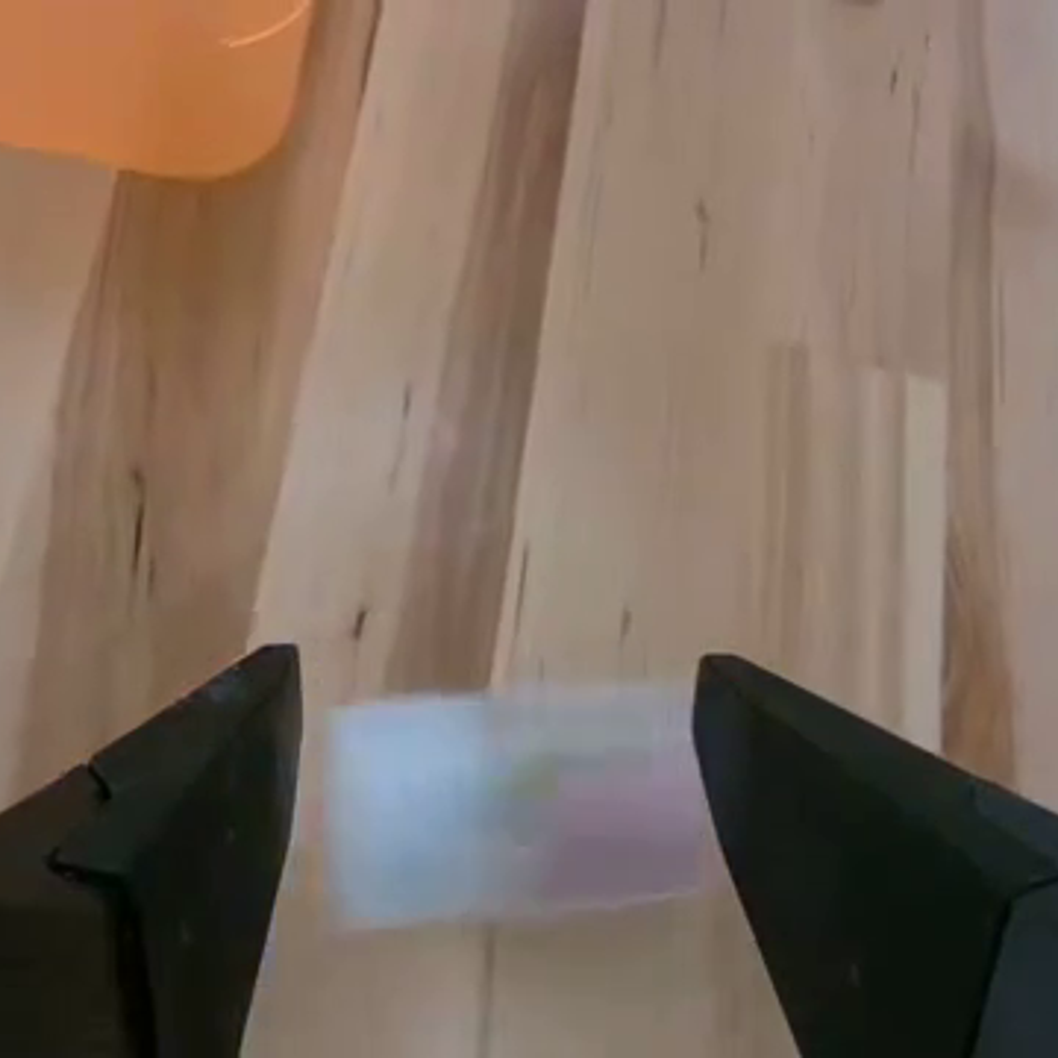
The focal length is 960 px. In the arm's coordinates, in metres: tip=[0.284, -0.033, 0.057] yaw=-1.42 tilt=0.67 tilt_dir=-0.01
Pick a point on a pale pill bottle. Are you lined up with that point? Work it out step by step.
Pale pill bottle: at (512, 806)
Spot straight below the gripper: (435, 756)
Error right in the image: about 0.014 m
Error up in the image: about -0.008 m
Image right, in the arm's axes = (cos(yaw), sin(yaw)) = (cos(-1.42), sin(-1.42)) = (0.150, -0.989)
Image up, in the arm's axes = (-sin(yaw), cos(yaw)) = (0.989, 0.150)
Move = error right * image right + error up * image up = 0.014 * (0.150, -0.989) + (-0.008) * (0.989, 0.150) = (-0.006, -0.015) m
New position = tip + move = (0.284, -0.033) + (-0.006, -0.015) = (0.278, -0.048) m
Length of the move = sqrt((-0.006)^2 + (-0.015)^2) = 0.016 m
Lined up (within 0.02 m)? 0.016 < 0.02, so yes
